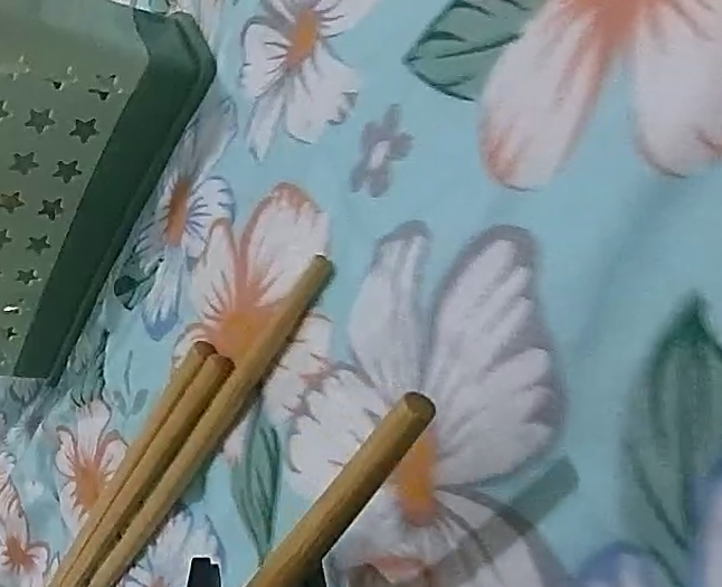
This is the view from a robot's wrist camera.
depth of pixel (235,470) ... 16 centimeters
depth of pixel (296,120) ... 16 centimeters
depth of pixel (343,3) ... 15 centimeters
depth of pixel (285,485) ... 14 centimeters
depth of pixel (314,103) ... 15 centimeters
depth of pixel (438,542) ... 11 centimeters
